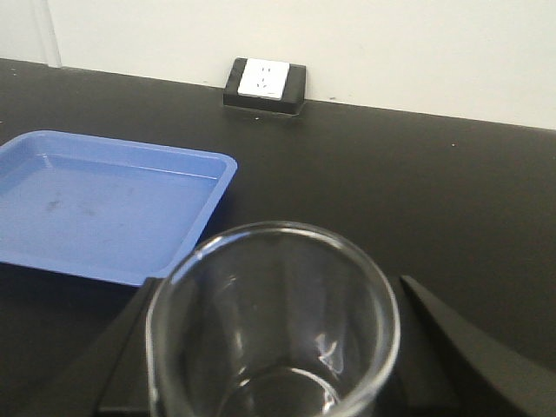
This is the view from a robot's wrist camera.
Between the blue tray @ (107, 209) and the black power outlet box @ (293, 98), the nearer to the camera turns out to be the blue tray.
